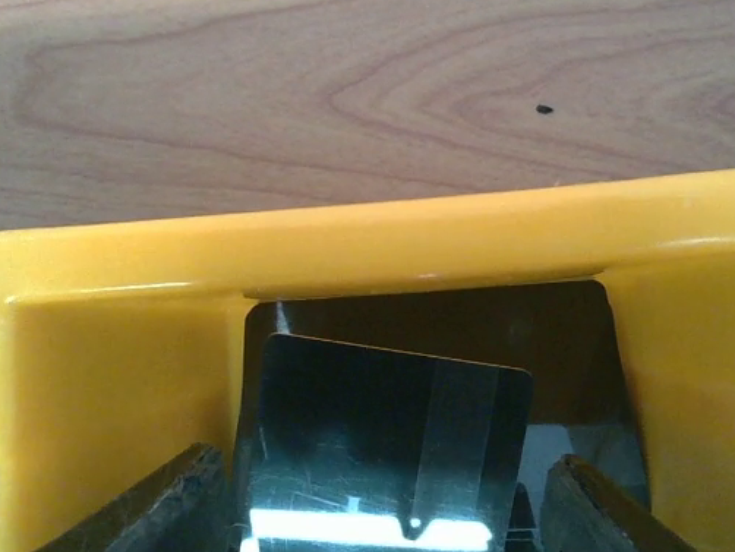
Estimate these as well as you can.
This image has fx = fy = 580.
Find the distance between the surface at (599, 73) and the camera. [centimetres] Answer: 14.7 centimetres
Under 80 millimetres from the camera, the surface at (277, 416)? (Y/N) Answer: N
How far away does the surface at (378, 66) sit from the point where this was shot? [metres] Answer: 0.155 metres
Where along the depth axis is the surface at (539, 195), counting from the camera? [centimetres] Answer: 7.0 centimetres
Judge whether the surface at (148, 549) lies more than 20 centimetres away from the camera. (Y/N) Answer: N
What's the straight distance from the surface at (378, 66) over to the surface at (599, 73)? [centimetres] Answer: 5.8 centimetres
